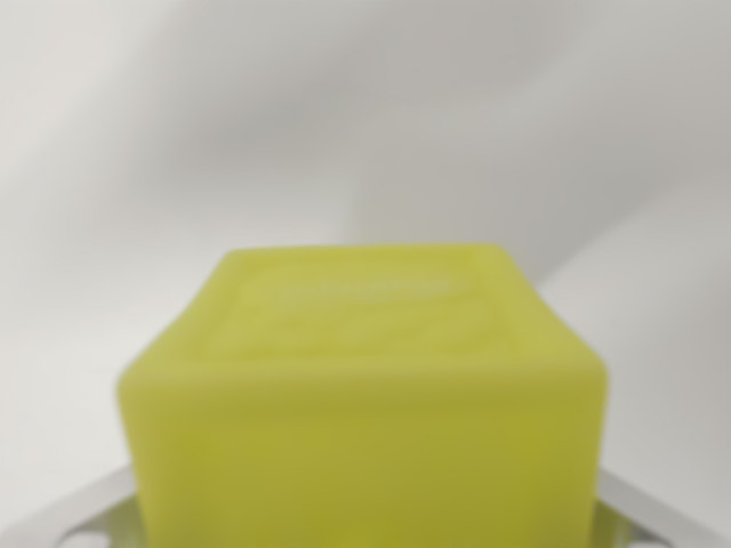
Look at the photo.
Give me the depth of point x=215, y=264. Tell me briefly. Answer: Along the camera's viewing axis, point x=215, y=264 is 17.5 cm out.
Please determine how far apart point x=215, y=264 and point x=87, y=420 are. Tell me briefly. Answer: Between point x=215, y=264 and point x=87, y=420, the distance is 7.1 cm.
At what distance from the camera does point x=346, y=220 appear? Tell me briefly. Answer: The image puts point x=346, y=220 at a depth of 17.0 cm.
